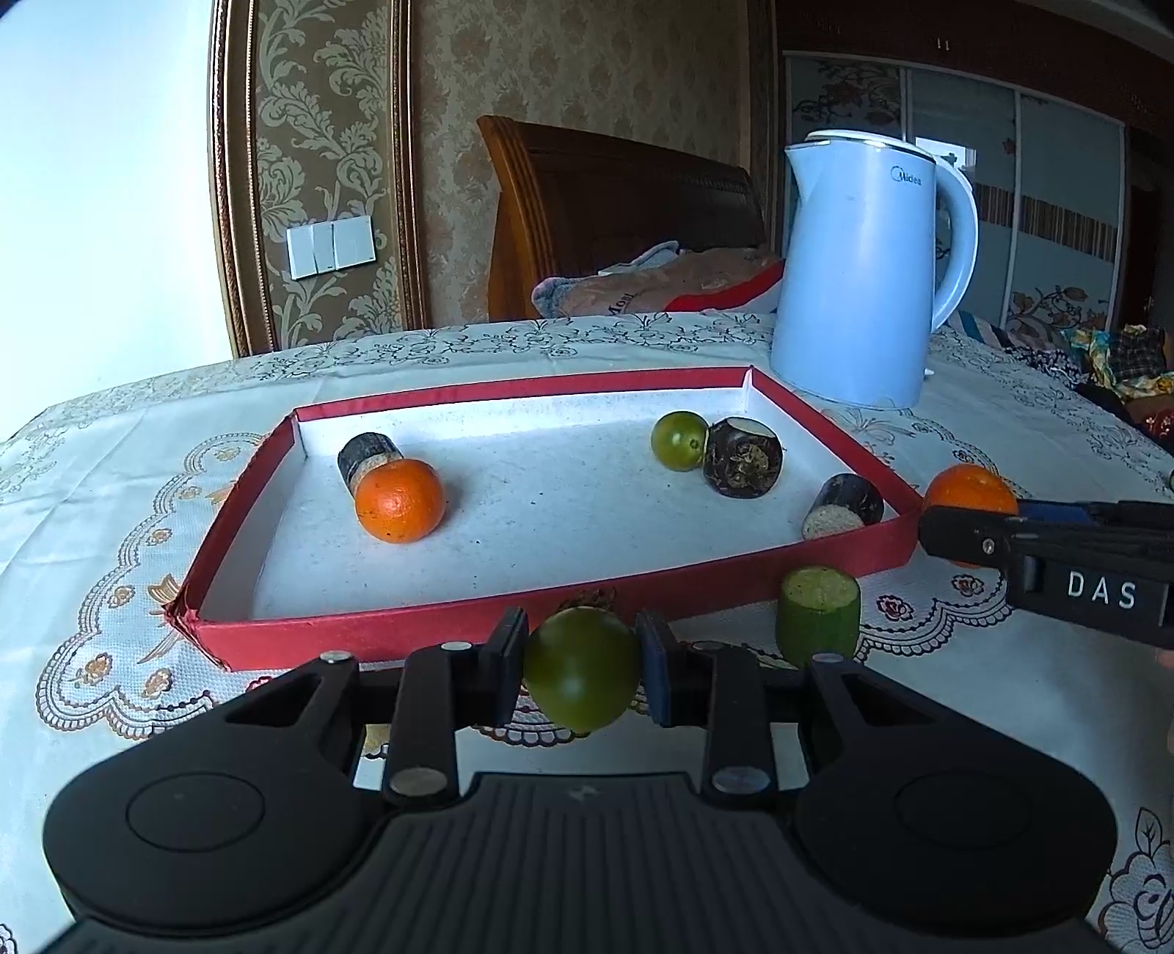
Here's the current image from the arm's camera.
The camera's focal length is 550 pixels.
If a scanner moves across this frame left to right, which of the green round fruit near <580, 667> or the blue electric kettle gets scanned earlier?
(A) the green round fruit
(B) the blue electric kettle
A
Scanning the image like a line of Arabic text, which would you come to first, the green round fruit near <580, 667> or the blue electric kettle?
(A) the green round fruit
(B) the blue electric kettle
B
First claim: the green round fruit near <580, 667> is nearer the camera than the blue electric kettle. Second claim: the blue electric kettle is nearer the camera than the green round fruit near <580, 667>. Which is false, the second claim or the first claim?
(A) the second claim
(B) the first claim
A
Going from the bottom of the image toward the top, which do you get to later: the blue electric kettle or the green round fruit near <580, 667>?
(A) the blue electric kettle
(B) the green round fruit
A
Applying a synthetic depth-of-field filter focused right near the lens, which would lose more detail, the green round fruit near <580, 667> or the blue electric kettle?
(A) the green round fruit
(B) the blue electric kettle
B
